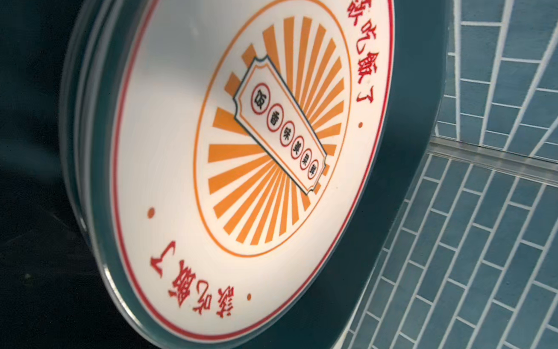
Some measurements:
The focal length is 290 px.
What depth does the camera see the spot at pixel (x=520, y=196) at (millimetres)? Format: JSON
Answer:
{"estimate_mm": 664}
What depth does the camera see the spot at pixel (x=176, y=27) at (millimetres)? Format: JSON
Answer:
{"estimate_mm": 81}
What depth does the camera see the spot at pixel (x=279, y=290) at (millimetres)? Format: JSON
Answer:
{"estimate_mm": 174}
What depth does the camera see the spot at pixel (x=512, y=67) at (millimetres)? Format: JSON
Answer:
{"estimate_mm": 392}
